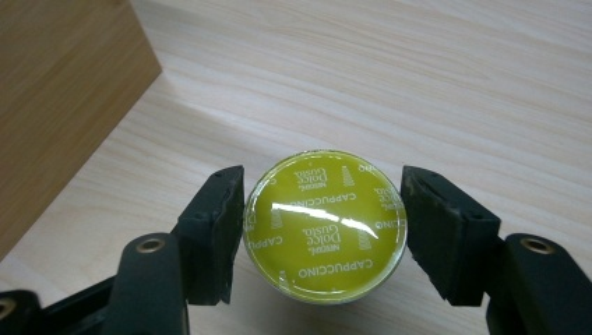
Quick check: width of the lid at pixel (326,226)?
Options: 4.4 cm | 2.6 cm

4.4 cm

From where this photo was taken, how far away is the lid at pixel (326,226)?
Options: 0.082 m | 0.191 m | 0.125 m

0.082 m

